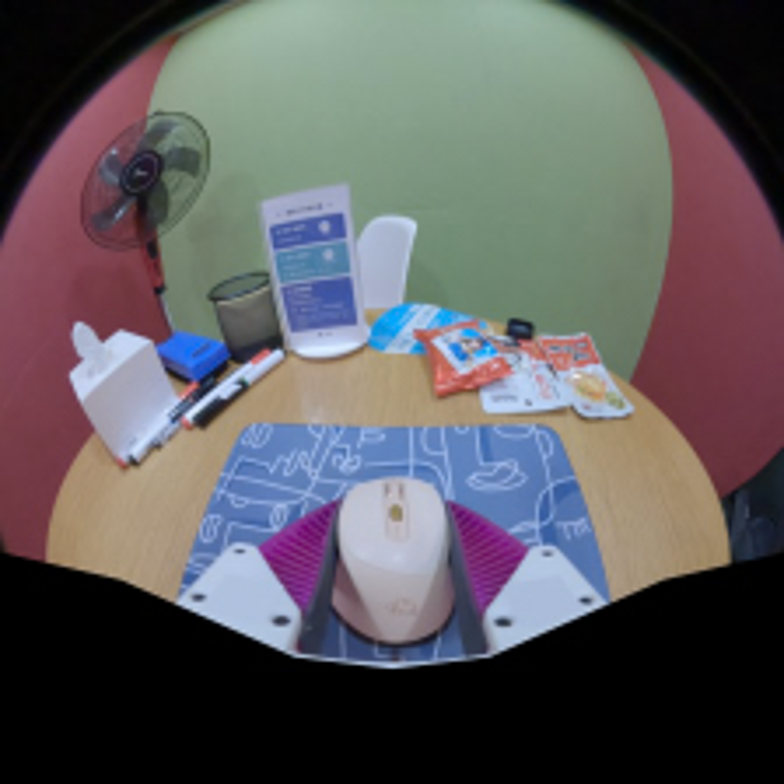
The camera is 20cm above the tabletop.
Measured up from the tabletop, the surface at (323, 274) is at 10cm.
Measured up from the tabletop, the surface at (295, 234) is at 15cm.
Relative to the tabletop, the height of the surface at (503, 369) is 2cm.
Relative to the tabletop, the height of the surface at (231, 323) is 6cm.
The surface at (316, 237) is 15cm above the tabletop.
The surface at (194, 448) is 0cm above the tabletop.
